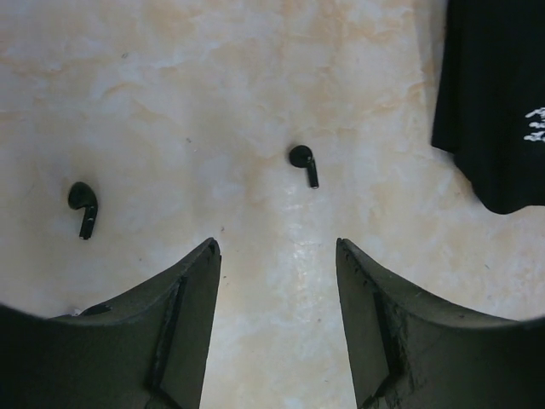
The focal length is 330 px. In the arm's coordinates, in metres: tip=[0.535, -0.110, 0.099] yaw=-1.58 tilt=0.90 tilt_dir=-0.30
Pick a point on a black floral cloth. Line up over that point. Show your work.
Black floral cloth: at (498, 102)
Spot straight below the gripper: (241, 231)
Error right in the picture: about 0.179 m
Error up in the picture: about 0.090 m
Picture right, in the arm's axes = (cos(yaw), sin(yaw)) = (cos(-1.58), sin(-1.58)) = (-0.009, -1.000)
Picture up, in the arm's axes = (-sin(yaw), cos(yaw)) = (1.000, -0.009)
Move = error right * picture right + error up * picture up = 0.179 * (-0.009, -1.000) + 0.090 * (1.000, -0.009) = (0.088, -0.180) m
Target = tip + move = (0.535, -0.110) + (0.088, -0.180) = (0.623, -0.290) m
Length of the move = sqrt(0.088^2 + (-0.180)^2) = 0.200 m
Lined up to begin with (within 0.02 m)? 0.200 >= 0.02, so no
